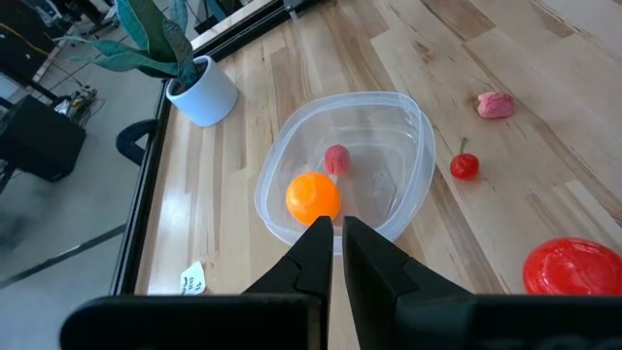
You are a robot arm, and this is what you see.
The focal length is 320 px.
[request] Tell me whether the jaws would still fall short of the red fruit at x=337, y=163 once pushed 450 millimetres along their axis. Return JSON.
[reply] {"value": false}
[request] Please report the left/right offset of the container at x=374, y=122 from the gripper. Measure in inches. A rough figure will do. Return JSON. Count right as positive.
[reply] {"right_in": 2}
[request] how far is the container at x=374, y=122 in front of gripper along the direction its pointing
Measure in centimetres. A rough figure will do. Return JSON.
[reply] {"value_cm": 27}
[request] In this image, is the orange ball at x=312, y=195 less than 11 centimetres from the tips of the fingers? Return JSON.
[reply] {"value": false}
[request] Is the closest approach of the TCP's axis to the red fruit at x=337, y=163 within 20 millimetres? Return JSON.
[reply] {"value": false}
